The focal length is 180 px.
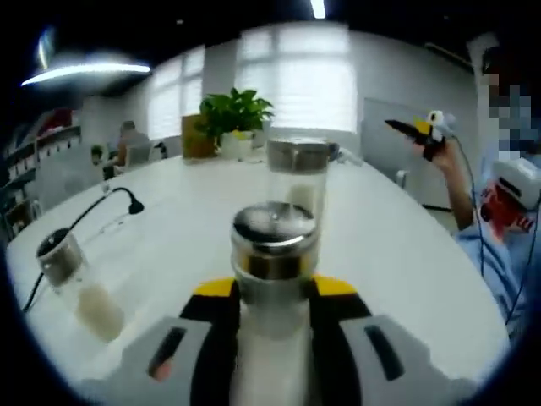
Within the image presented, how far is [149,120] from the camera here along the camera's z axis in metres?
2.94

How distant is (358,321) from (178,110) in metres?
3.69

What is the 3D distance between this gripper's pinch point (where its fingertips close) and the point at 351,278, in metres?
0.09

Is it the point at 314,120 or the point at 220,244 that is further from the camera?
the point at 314,120

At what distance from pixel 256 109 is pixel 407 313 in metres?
0.91

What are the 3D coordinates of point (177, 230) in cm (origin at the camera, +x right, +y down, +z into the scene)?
(-14.5, 4.4, 23.2)

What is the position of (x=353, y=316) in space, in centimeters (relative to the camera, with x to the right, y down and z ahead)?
(3.8, 5.6, 6.6)

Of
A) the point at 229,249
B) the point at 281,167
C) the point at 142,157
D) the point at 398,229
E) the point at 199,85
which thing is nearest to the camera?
the point at 281,167

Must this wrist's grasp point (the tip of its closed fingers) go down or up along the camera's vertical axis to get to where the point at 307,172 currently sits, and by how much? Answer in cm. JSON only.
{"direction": "up", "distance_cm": 7.3}

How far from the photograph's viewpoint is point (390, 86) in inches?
66.70

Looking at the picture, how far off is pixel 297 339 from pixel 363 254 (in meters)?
0.13

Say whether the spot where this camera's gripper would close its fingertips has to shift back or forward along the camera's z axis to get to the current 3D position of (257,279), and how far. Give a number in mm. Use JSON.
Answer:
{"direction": "back", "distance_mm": 42}

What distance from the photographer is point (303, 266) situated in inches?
3.39

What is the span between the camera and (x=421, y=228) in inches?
8.83

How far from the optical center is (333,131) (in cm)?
217.1

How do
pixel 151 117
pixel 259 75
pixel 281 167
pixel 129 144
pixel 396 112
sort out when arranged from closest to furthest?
pixel 281 167 < pixel 396 112 < pixel 129 144 < pixel 259 75 < pixel 151 117

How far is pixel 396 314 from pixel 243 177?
1.582 ft

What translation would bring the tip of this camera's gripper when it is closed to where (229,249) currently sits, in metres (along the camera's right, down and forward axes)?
(-0.052, 0.008, 0.075)

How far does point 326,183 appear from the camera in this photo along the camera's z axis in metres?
0.46

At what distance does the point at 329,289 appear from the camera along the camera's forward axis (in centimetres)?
9.2

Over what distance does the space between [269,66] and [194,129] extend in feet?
6.63

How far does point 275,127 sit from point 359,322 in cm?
254.9

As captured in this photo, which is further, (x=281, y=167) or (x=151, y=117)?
(x=151, y=117)

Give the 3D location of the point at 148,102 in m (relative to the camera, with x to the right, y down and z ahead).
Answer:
(-2.916, -2.252, 2.790)

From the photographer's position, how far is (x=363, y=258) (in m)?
0.18

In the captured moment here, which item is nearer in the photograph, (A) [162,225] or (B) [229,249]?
(B) [229,249]

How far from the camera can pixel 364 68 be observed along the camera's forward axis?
1.71 meters
